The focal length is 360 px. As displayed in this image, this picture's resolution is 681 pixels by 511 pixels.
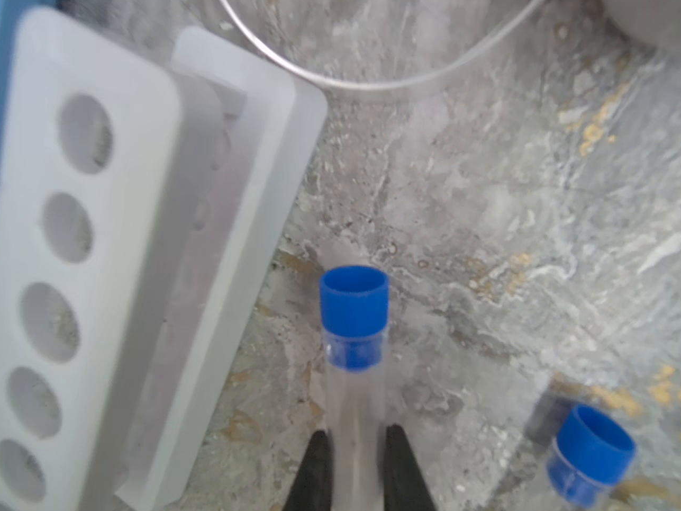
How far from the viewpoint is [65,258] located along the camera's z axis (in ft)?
0.25

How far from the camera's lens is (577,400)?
3.79 inches

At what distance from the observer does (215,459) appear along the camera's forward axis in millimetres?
141

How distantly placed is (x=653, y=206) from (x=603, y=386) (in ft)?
0.15

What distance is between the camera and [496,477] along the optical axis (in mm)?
108

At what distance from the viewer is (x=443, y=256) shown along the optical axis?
0.10 meters

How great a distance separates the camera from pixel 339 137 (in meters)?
0.10

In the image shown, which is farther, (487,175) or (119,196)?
(487,175)

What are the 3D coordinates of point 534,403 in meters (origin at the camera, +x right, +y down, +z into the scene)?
(0.056, 0.039, 0.100)

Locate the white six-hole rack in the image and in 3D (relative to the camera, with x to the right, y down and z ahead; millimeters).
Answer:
(79, 276), at (-53, 4, 75)

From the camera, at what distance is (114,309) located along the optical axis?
74 mm

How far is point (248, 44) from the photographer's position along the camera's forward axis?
0.339 feet

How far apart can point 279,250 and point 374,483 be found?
6.5 centimetres

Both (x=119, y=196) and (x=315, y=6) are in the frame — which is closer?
(x=119, y=196)

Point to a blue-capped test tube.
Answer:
[354, 302]

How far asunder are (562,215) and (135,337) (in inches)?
4.08

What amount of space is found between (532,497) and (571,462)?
0.03 metres

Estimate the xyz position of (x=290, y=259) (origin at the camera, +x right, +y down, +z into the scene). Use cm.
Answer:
(-1.5, 0.1, 11.3)
